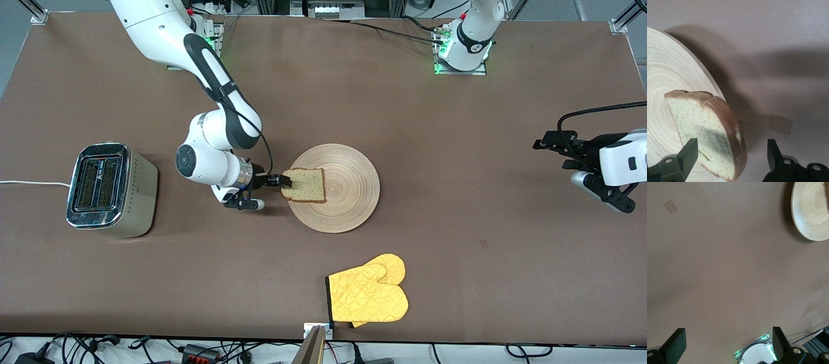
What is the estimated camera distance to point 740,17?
0.562 ft

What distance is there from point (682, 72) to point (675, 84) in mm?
40

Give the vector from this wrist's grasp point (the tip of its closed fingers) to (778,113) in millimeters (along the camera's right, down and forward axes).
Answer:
(56, -31, 21)

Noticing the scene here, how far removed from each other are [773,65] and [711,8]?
107 millimetres

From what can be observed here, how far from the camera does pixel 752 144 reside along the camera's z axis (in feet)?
0.720

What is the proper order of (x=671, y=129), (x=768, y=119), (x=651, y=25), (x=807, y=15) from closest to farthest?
(x=807, y=15)
(x=768, y=119)
(x=651, y=25)
(x=671, y=129)

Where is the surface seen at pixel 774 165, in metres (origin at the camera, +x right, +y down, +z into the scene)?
(0.030, 0.061, 0.118)

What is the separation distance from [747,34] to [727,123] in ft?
0.345

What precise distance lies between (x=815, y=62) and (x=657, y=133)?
0.317 metres

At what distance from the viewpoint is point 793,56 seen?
156 mm

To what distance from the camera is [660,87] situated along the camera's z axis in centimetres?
26.0

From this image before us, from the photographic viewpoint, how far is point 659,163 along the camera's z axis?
117 mm

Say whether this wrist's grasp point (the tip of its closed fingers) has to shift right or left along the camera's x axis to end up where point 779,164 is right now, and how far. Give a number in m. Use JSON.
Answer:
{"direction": "right", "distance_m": 0.035}

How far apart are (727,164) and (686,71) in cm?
12.6

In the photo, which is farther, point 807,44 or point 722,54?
point 722,54

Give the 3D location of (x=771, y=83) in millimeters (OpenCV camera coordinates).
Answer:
(41, -9, 177)

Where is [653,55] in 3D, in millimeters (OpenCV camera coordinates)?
(-126, -53, 223)

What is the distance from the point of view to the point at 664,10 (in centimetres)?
22.3

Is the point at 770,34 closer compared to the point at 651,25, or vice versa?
the point at 770,34

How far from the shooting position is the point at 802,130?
176 mm

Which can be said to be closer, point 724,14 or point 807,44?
point 807,44

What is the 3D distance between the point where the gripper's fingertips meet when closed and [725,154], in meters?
0.014

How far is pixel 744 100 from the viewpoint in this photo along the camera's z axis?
7.99 inches

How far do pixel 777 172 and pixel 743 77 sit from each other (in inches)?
4.86

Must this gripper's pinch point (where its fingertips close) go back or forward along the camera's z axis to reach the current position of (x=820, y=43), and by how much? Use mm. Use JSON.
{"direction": "back", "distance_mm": 23}

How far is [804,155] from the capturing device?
0.604ft

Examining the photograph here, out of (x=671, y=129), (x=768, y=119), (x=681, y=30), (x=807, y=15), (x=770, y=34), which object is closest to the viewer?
(x=807, y=15)
